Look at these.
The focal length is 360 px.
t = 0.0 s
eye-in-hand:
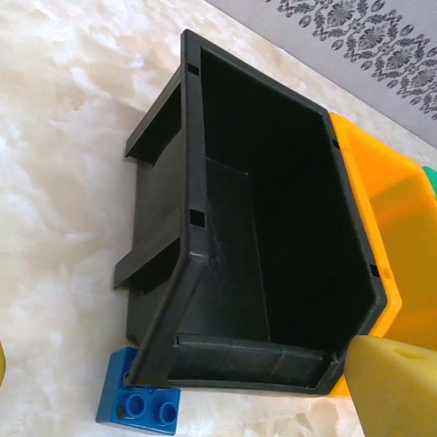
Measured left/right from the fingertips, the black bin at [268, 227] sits 6.9 cm right.
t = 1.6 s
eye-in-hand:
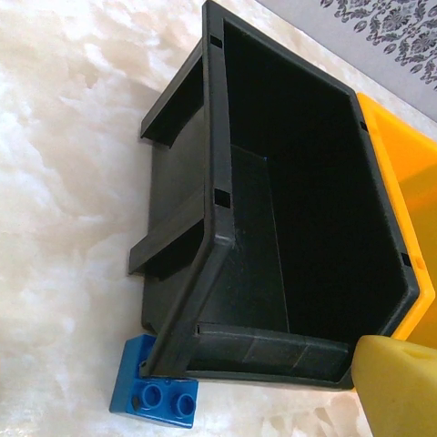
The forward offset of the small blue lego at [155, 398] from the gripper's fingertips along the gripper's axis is 3.0 cm.
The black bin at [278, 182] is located 20.1 cm from the end effector's fingertips.
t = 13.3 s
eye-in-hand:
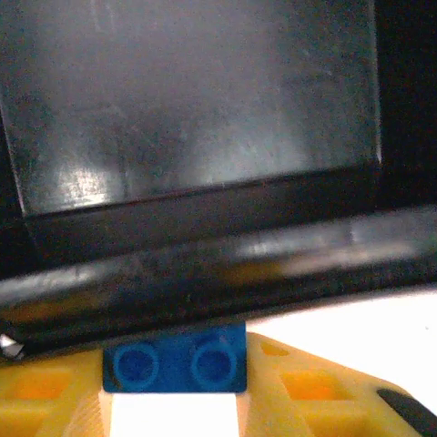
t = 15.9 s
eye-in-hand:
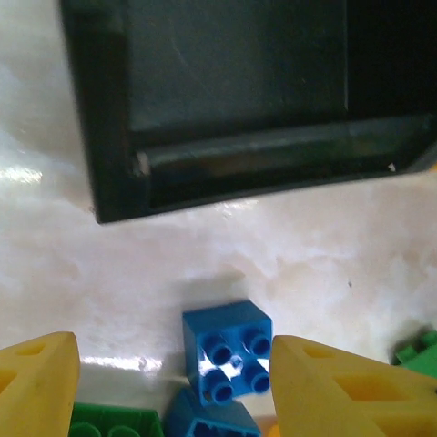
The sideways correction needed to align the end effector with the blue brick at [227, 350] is 2.0 cm right.
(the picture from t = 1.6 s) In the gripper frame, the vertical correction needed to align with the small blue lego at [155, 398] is 5.7 cm down.
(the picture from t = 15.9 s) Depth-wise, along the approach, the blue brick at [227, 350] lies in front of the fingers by 3.0 cm.
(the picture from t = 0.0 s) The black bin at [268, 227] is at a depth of 26.1 cm.
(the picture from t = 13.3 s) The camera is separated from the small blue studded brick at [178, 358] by 7.6 cm.
